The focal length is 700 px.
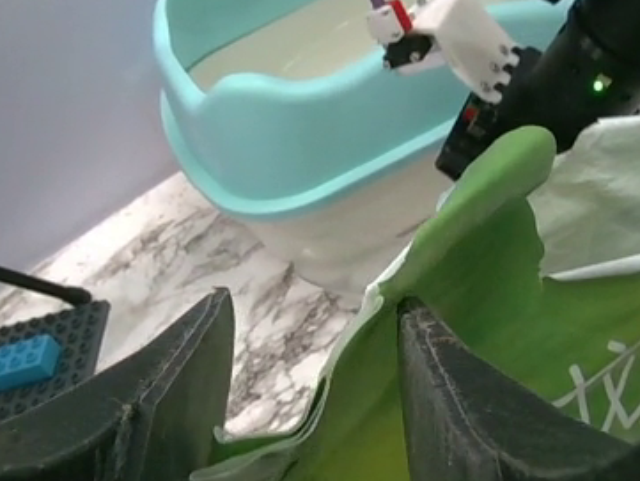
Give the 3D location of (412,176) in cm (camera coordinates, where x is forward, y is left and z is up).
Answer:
(52.4, -7.0, 4.8)

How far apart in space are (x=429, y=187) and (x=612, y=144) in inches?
11.20

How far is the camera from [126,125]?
725 millimetres

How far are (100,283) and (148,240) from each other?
62 millimetres

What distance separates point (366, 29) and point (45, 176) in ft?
1.245

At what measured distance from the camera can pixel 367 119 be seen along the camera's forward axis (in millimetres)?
492

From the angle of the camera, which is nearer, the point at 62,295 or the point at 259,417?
the point at 259,417

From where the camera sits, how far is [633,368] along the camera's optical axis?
0.234m

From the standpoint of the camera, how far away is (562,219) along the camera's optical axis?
0.262 meters

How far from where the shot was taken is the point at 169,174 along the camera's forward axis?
77.4cm

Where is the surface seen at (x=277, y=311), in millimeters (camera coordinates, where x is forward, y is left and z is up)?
(570, 34, -58)

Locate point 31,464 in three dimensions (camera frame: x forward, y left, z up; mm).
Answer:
(62, 25, -20)

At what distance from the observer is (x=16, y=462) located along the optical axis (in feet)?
0.211

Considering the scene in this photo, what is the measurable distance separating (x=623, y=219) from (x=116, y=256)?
0.535 m

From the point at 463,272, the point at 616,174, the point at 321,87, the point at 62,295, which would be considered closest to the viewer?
the point at 463,272

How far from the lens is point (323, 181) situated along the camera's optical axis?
0.505 meters

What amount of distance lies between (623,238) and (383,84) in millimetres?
252

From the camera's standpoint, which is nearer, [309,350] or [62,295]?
[309,350]

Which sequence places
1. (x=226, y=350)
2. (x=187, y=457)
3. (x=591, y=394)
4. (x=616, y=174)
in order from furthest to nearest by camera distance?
(x=616, y=174)
(x=591, y=394)
(x=226, y=350)
(x=187, y=457)

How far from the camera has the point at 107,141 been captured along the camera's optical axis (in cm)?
72.3

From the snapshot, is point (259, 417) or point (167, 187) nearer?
point (259, 417)

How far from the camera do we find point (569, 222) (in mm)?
263

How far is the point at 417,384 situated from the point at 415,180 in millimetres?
431
